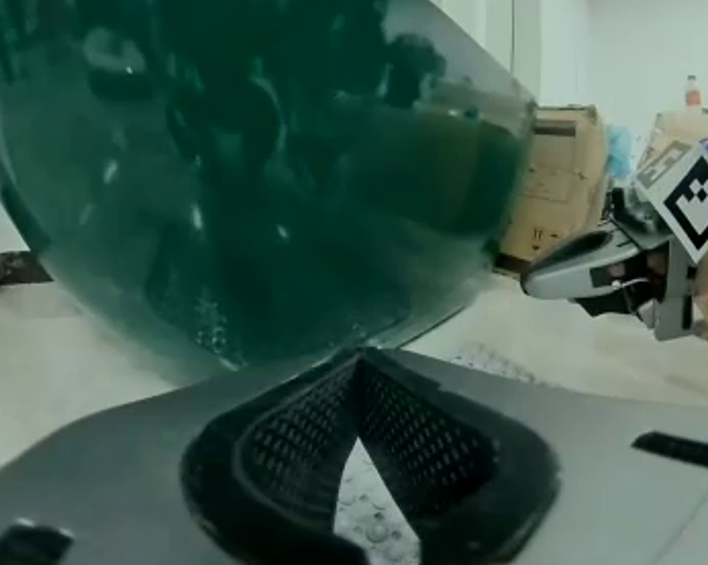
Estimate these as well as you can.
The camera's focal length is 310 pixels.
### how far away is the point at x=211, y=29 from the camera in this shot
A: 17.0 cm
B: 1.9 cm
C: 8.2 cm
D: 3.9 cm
A

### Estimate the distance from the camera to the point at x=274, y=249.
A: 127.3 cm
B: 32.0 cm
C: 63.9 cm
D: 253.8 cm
B

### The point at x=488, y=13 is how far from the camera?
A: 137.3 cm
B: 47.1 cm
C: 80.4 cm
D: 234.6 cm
A

